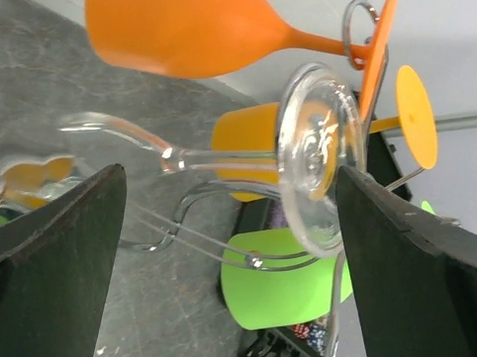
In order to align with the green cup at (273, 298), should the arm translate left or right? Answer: right
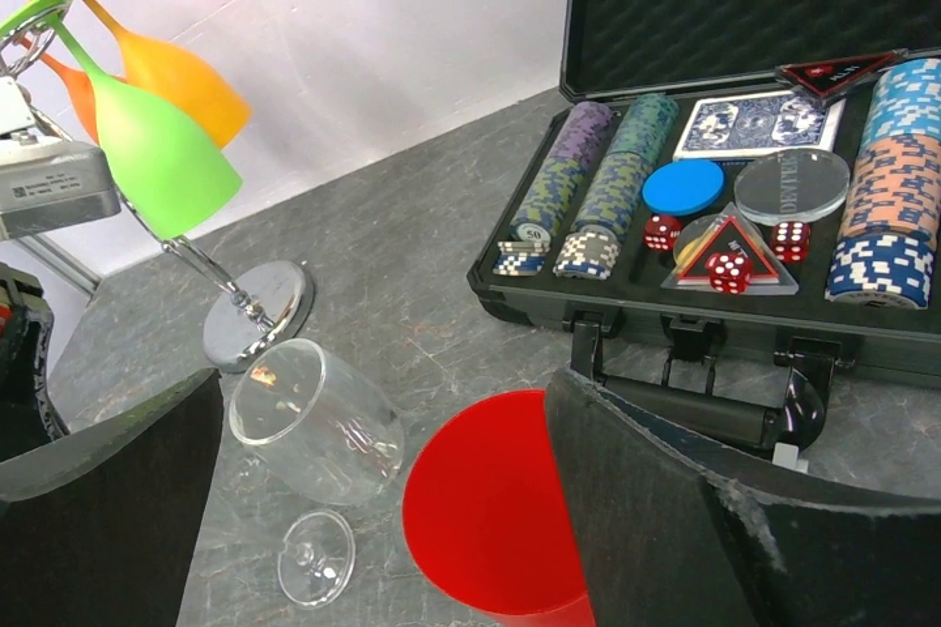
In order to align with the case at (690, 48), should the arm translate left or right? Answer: right
